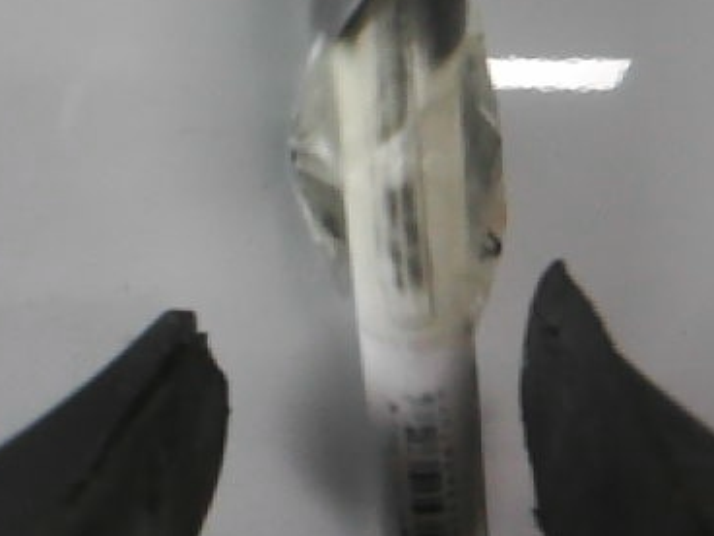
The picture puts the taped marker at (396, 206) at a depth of 10.8 cm.
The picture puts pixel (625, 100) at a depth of 14.4 cm.
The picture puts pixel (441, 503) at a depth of 12.2 cm.
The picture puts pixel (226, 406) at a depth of 13.0 cm.
